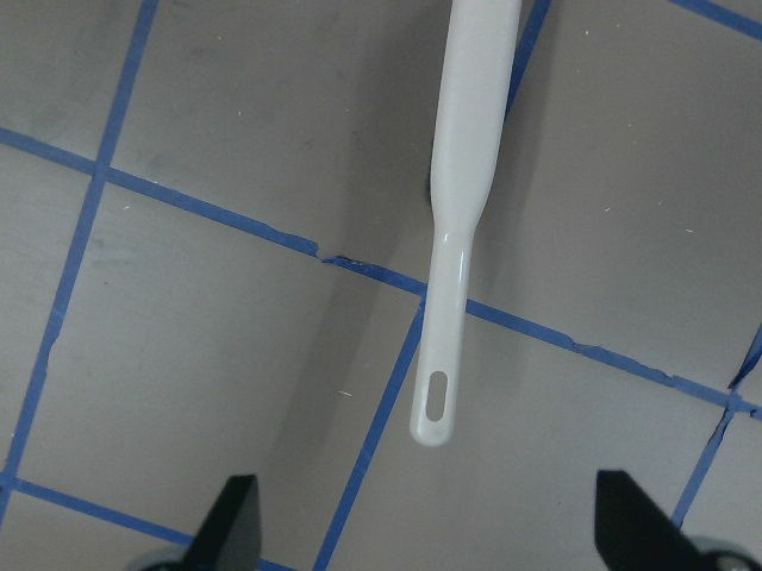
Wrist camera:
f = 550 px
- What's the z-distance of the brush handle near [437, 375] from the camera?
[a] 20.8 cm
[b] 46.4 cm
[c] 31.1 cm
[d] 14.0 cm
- c
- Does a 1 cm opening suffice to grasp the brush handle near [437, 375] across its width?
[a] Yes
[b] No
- b
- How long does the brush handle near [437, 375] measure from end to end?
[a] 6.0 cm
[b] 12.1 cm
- b
